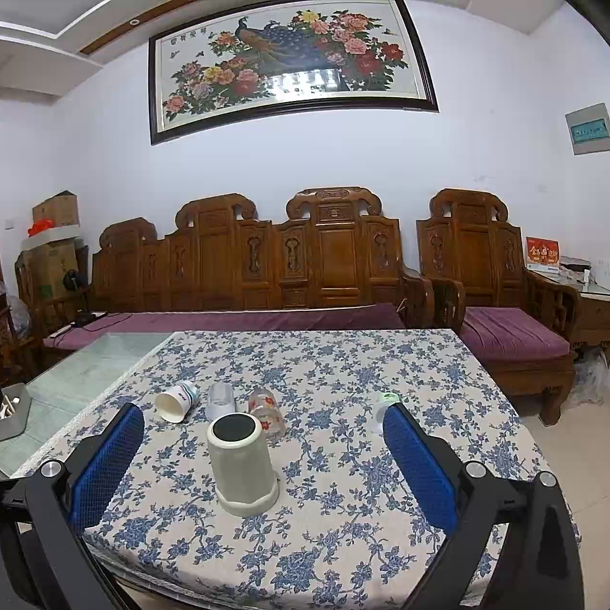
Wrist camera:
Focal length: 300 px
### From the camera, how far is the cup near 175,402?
That's 0.562 m.

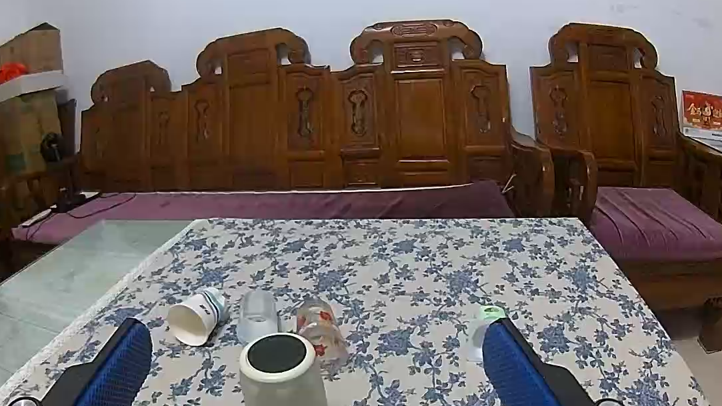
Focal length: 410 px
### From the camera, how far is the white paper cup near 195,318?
That's 0.563 m.

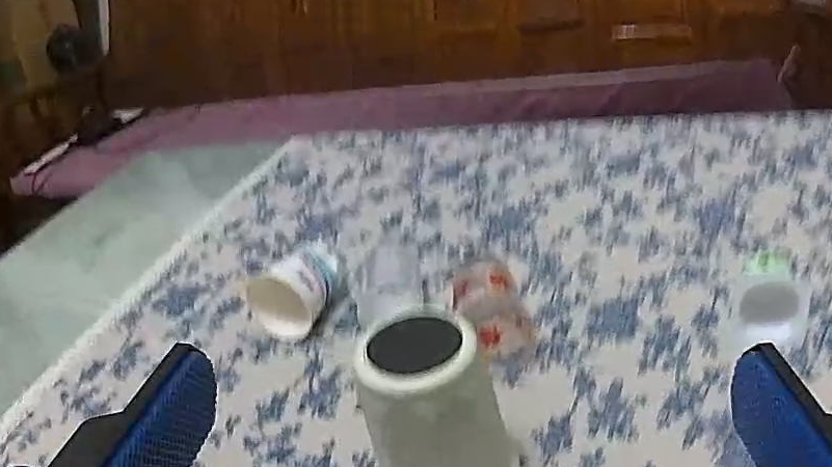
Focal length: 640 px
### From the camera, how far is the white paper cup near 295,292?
That's 0.550 m.

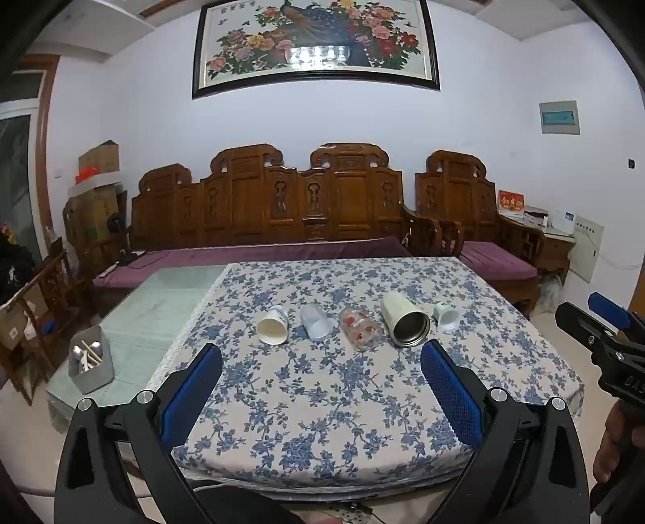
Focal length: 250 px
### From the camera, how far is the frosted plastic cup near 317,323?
That's 0.560 m.

